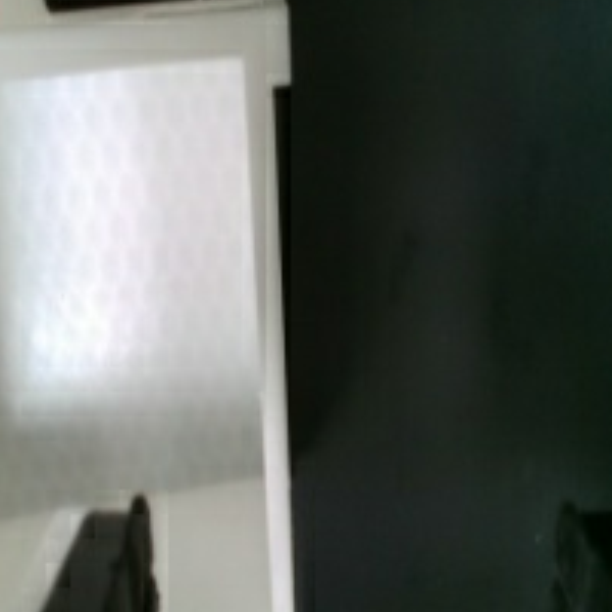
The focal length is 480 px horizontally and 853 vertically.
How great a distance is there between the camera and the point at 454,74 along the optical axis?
0.132 metres

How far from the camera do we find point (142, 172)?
0.133 m

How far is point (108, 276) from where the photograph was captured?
13.8cm

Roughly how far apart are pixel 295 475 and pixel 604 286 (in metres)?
0.102

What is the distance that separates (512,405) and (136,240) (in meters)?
0.119

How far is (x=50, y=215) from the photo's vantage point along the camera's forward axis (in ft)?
0.439

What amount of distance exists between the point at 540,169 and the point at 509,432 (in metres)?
0.049

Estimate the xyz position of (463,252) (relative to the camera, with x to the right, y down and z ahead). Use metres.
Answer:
(0.047, -0.009, 0.143)

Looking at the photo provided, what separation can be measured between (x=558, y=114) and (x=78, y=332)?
0.142 metres

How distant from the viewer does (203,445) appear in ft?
0.493

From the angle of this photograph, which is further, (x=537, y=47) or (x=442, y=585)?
(x=442, y=585)

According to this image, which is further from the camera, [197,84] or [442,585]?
[442,585]

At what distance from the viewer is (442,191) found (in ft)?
0.456

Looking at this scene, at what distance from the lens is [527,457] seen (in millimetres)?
159

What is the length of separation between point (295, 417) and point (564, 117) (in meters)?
0.093

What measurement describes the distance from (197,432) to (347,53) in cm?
7.7

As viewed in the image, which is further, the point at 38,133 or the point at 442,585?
the point at 442,585

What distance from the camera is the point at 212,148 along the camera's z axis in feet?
0.435

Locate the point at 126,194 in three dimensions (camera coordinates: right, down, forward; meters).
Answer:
(-0.049, -0.017, 0.134)

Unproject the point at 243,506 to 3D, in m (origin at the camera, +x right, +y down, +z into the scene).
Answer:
(-0.019, 0.034, 0.147)

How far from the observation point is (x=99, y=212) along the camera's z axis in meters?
0.134
